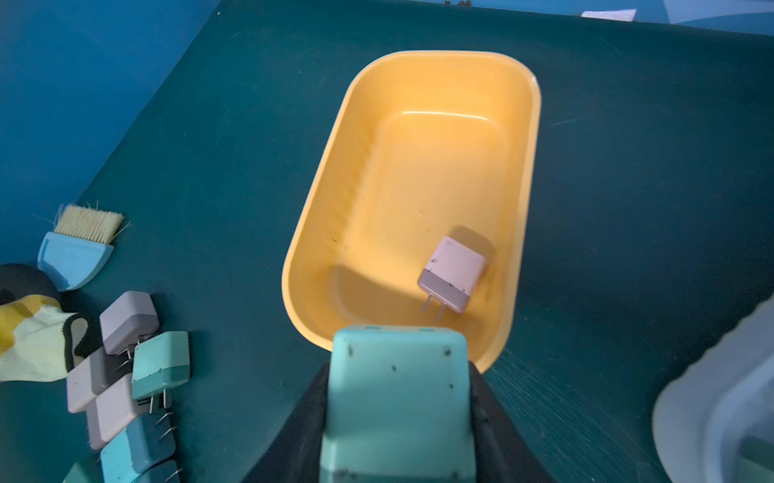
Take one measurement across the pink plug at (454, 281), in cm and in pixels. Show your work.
True span ≈ 4.1 cm
Edge pixels: (425, 267), (473, 290)
Span in the image = √((473 - 425)² + (290 - 267)²) = 53 px
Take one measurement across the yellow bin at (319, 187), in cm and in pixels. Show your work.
True span ≈ 16.8 cm
Edge pixels: (311, 187), (526, 218)
Span in the image = √((526 - 311)² + (218 - 187)²) = 217 px
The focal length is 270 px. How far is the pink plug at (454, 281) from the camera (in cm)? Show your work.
Depth = focal length × true span / span in the image = 270 × 4.1 / 53 = 20.9 cm
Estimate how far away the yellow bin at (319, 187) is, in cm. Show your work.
Depth = focal length × true span / span in the image = 270 × 16.8 / 217 = 20.9 cm
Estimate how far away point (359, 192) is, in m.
0.29
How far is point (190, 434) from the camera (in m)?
0.25
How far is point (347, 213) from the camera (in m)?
0.28
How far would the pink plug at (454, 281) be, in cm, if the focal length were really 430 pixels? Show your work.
Depth = focal length × true span / span in the image = 430 × 4.1 / 53 = 33.3 cm
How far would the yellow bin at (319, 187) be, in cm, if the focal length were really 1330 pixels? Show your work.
Depth = focal length × true span / span in the image = 1330 × 16.8 / 217 = 103.0 cm
